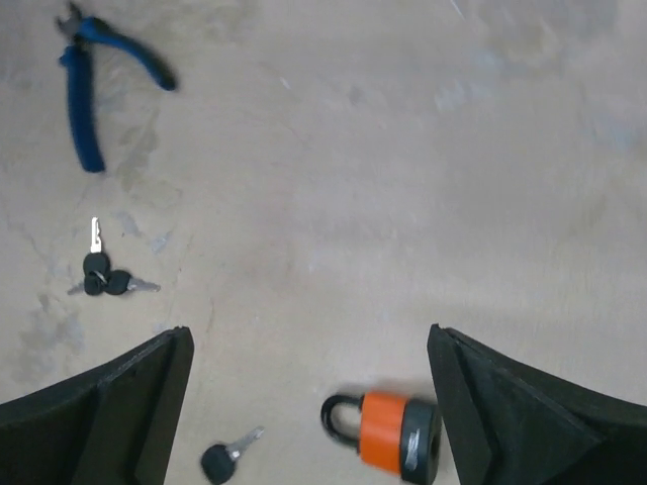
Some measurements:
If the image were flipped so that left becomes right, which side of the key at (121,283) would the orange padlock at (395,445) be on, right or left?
left
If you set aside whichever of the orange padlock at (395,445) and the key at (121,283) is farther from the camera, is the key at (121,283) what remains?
no
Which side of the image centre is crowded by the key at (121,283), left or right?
left
